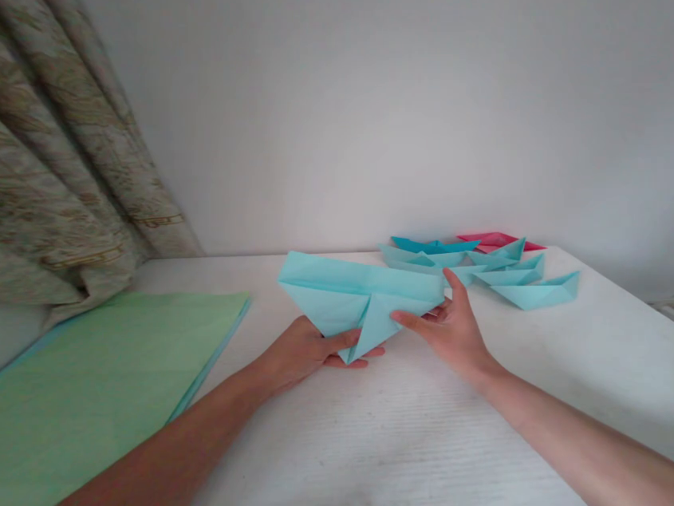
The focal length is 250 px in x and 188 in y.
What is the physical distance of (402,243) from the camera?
20.47 inches

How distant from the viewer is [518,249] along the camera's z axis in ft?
1.459

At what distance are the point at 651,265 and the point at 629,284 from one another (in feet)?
0.404

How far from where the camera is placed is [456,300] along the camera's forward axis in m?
0.286

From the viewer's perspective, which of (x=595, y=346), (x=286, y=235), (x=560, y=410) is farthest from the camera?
(x=286, y=235)

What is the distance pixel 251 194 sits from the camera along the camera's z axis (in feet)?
2.359

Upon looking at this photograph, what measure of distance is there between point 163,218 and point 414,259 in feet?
1.456

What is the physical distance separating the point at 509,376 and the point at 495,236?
0.399 metres

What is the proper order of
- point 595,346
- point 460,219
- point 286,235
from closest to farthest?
point 595,346 → point 460,219 → point 286,235

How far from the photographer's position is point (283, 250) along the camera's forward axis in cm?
72.2

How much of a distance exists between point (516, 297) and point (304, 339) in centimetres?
32.6

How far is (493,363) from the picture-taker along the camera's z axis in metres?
0.241

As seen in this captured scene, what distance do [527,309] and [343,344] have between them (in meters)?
0.302

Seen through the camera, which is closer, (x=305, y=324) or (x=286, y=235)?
(x=305, y=324)

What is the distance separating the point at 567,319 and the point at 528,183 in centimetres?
51.9

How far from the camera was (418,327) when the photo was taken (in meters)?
0.275

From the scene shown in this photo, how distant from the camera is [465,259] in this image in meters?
0.463

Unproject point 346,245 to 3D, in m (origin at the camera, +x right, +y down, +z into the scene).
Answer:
(0.030, -0.028, 0.677)

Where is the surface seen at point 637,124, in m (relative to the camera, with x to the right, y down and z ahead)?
(0.921, -0.522, 0.570)

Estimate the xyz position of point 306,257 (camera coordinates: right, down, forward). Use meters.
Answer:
(-0.032, 0.006, 0.286)

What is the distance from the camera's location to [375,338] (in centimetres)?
29.2
